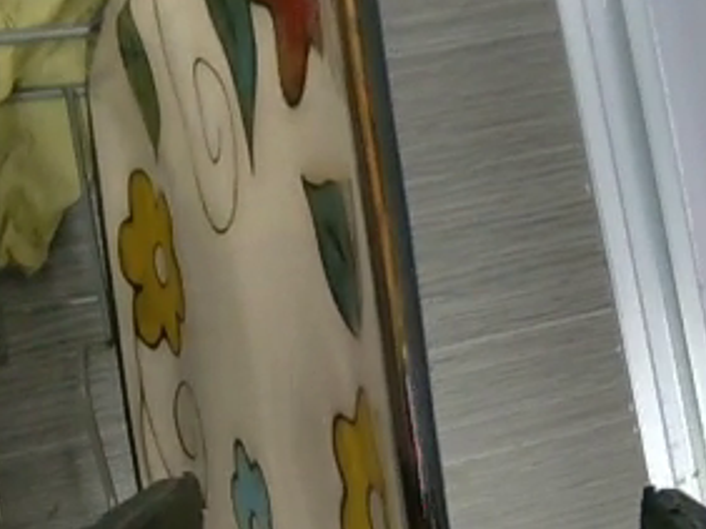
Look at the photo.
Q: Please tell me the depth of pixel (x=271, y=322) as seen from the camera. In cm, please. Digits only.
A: 16.4
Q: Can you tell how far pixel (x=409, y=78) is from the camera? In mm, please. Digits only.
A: 334
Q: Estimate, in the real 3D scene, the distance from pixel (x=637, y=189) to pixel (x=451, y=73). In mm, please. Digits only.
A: 90
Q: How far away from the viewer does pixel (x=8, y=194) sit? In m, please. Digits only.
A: 0.304
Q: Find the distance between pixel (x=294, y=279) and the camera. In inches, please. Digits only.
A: 5.9
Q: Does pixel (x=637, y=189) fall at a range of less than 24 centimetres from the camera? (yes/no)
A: No
